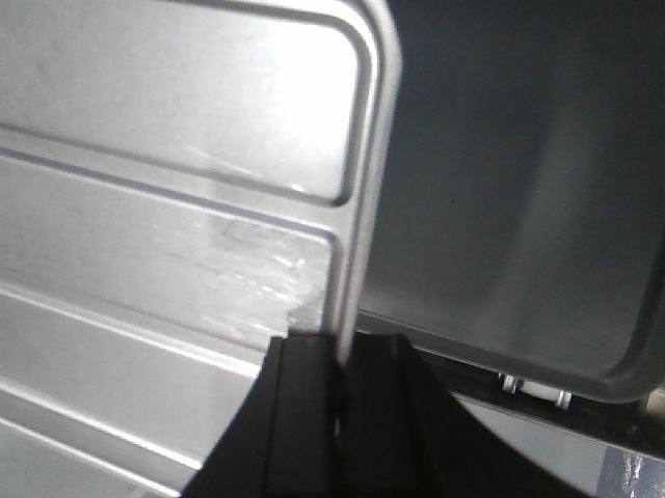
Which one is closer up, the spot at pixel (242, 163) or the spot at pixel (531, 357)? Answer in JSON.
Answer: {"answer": "spot at pixel (242, 163)"}
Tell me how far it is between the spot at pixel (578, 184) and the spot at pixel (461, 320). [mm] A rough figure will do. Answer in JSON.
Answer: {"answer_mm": 97}
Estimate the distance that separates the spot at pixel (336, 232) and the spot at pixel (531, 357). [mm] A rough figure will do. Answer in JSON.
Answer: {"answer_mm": 223}
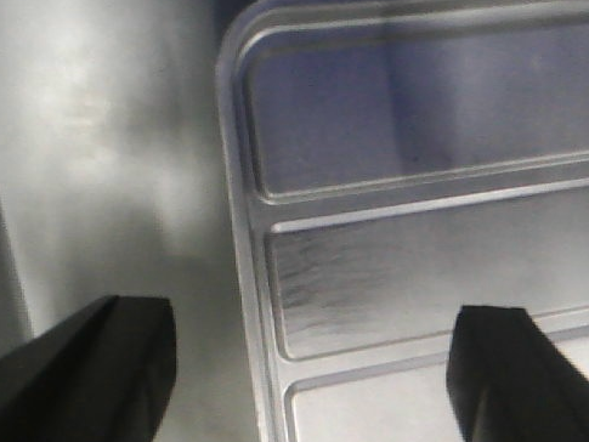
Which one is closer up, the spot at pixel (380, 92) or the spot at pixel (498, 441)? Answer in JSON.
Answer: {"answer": "spot at pixel (498, 441)"}
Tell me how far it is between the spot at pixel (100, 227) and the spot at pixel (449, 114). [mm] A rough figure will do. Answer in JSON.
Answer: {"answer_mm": 96}
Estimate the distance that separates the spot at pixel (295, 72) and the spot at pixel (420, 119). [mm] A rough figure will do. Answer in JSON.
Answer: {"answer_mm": 35}
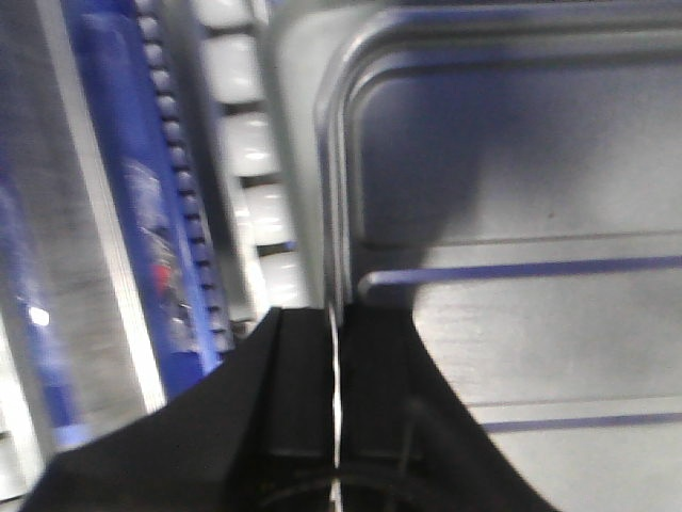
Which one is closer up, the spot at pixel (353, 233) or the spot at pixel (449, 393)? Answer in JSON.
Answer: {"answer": "spot at pixel (449, 393)"}
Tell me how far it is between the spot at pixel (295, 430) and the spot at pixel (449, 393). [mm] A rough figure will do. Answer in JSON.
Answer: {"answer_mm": 26}
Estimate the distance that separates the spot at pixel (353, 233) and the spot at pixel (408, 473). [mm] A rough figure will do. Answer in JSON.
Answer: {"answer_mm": 66}
